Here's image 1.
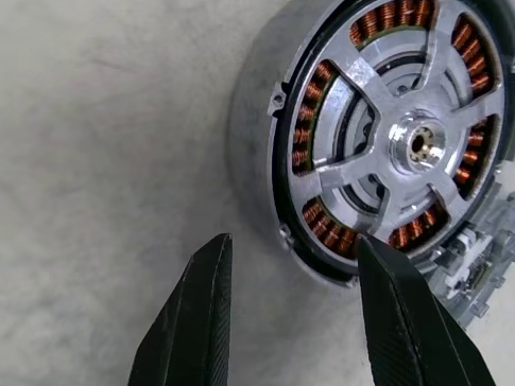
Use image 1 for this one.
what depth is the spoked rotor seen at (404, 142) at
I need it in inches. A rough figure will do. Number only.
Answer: 4
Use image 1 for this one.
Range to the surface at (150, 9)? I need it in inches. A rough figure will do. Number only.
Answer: 4
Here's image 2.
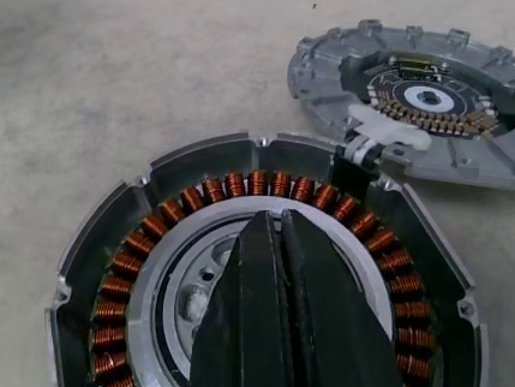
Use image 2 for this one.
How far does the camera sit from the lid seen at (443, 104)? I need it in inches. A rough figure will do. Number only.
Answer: 6
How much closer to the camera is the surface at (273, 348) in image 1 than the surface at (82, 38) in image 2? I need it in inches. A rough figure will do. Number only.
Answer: 2
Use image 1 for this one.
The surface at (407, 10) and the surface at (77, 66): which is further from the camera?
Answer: surface at (407, 10)
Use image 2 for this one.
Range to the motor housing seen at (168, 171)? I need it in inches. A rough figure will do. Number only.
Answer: 5
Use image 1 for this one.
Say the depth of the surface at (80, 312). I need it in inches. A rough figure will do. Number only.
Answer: 4
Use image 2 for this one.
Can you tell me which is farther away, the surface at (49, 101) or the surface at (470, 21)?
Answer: surface at (470, 21)
